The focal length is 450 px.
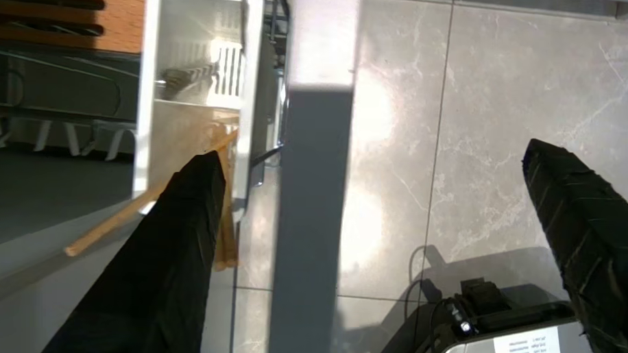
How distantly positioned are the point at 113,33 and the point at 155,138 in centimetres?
7.8

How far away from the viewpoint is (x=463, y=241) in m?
0.888

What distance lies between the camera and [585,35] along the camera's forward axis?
82.6cm

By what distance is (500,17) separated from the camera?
32.47 inches

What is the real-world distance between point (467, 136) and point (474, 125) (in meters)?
0.025

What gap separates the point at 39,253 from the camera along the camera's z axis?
0.939ft

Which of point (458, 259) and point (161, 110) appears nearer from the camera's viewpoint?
point (161, 110)

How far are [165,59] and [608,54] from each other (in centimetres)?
85.1

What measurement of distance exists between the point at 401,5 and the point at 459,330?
0.584 metres

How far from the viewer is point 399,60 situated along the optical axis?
846 millimetres

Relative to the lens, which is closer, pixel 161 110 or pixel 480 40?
pixel 161 110

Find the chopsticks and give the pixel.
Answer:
[153,195]

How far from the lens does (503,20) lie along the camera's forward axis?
2.709 ft

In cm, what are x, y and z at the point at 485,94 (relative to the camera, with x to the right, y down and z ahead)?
(33.0, -15.6, 84.6)

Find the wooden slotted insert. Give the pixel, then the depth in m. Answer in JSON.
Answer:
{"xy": [22, 18], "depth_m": 0.330}

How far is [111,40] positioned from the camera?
32.3 cm

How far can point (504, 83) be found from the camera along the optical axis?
842mm

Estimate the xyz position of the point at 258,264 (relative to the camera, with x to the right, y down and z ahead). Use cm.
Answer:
(-11.2, 17.9, 90.7)
